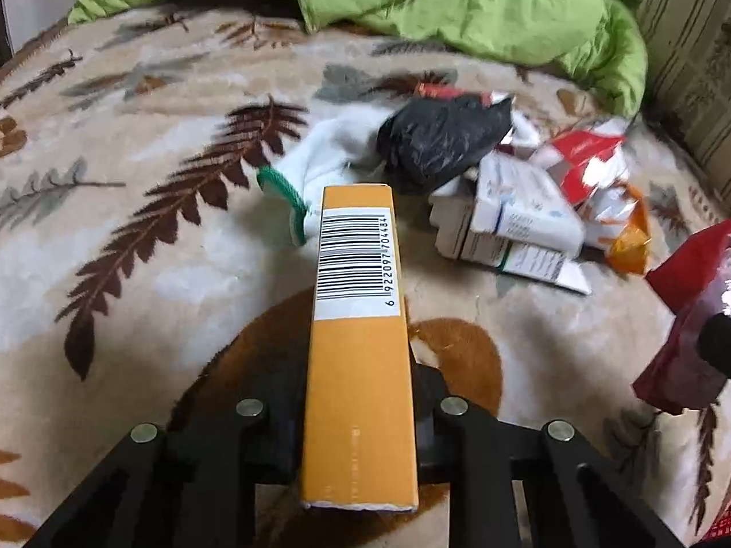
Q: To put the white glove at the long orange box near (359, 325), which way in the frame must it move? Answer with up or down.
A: down
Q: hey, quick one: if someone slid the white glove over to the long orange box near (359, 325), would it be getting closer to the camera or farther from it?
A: closer
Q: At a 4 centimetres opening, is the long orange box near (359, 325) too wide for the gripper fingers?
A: No
